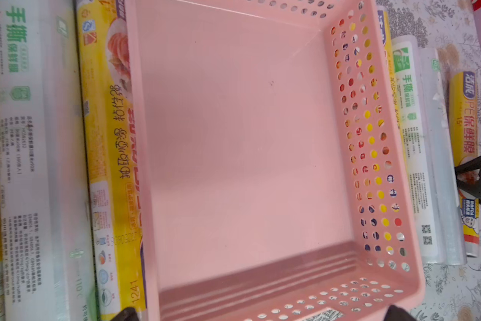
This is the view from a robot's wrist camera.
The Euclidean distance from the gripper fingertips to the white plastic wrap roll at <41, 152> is 179 millimetres.
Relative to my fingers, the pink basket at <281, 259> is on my right.
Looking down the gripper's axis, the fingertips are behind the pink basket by 148 millimetres.
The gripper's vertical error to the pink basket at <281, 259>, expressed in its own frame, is 122 millimetres down.
